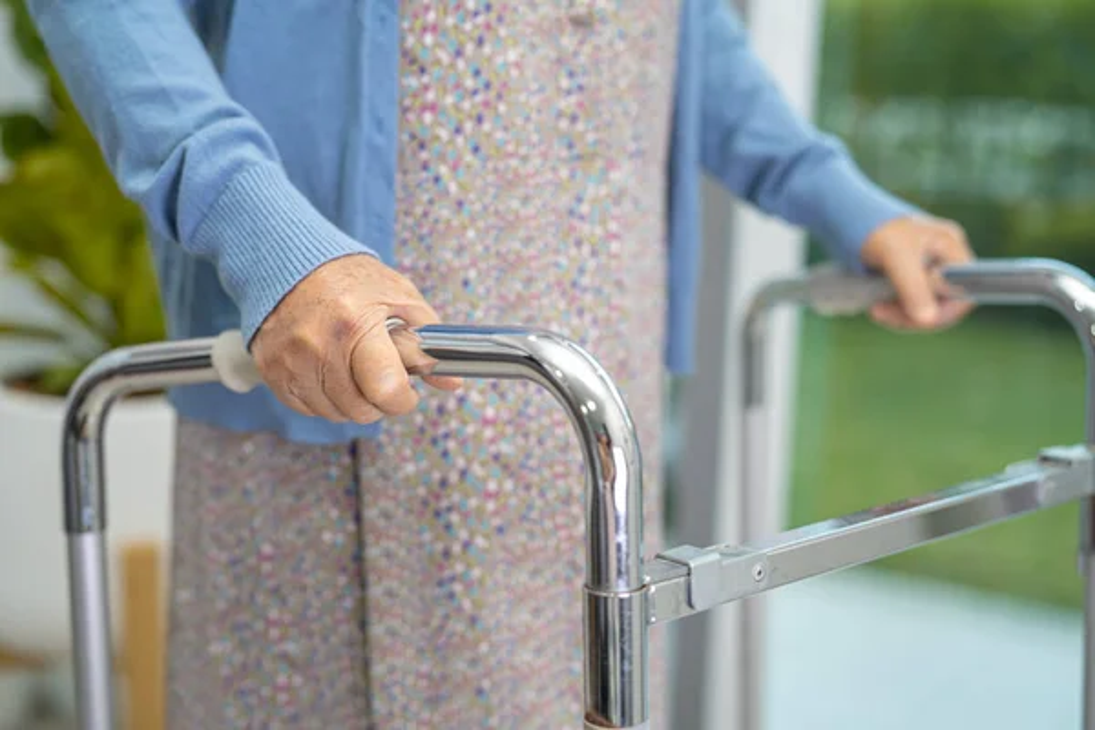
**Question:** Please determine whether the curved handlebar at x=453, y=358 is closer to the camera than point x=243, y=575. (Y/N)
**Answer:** Y

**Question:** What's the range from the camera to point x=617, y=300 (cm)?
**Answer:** 140.4cm

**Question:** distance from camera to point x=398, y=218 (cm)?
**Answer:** 133.5cm

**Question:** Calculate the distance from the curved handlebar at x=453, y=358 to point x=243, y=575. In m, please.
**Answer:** 0.371m

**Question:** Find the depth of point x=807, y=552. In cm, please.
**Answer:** 112.2cm

